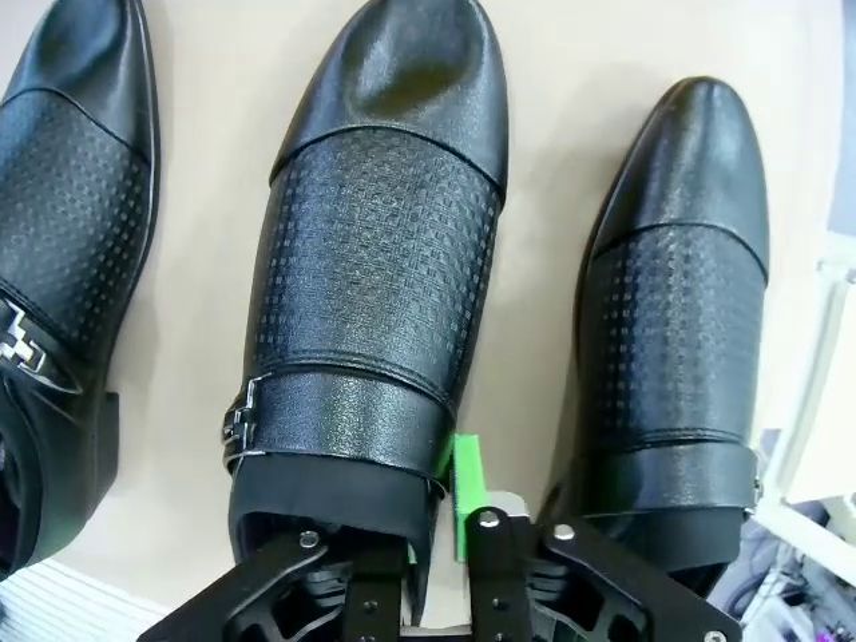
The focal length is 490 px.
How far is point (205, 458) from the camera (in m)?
0.223
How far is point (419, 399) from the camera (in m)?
0.135
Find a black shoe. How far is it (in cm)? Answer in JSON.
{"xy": [388, 181], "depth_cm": 14.5}
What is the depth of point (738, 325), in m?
0.155
